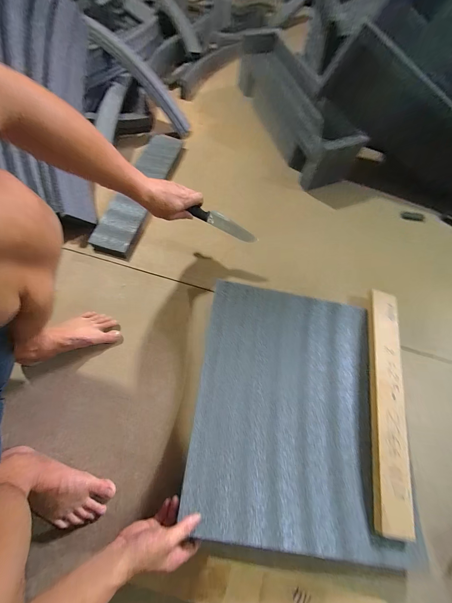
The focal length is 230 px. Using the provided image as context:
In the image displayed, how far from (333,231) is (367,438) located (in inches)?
22.94

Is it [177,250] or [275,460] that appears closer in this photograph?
[275,460]

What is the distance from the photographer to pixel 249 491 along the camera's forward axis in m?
0.435

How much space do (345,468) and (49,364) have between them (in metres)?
0.702

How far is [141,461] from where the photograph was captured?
47.6 centimetres

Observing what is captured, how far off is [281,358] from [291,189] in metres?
0.583

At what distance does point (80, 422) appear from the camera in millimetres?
501

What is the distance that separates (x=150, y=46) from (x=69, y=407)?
135.9cm

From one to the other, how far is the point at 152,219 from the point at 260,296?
0.418 m

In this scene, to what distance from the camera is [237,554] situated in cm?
42.8

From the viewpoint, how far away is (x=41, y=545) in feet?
1.329

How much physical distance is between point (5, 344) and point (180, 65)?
4.551 feet

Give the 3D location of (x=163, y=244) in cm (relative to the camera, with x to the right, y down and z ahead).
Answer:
(-19.2, -16.5, 70.5)

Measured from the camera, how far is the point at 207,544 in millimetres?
436

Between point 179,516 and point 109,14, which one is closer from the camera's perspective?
point 179,516

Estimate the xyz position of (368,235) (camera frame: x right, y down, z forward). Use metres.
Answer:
(0.448, -0.202, 0.783)

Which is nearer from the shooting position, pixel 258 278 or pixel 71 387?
pixel 71 387

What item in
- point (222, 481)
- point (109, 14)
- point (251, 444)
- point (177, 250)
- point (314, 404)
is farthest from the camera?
point (109, 14)

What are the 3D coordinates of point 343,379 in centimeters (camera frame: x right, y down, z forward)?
(27.7, 18.9, 56.4)

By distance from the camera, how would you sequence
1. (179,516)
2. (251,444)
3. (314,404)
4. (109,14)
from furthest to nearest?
(109,14) > (314,404) > (251,444) > (179,516)

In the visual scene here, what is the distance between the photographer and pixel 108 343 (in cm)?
57.0

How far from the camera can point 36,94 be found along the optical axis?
0.280 m

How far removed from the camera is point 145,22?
1.081 metres
